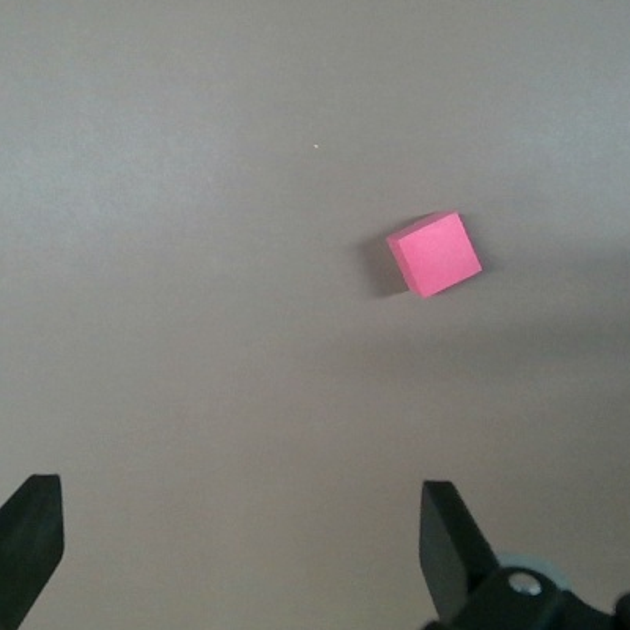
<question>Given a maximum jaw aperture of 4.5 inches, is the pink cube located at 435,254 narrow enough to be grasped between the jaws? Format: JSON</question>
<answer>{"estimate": true}</answer>
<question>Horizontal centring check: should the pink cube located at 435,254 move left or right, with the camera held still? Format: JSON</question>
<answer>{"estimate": "left"}</answer>
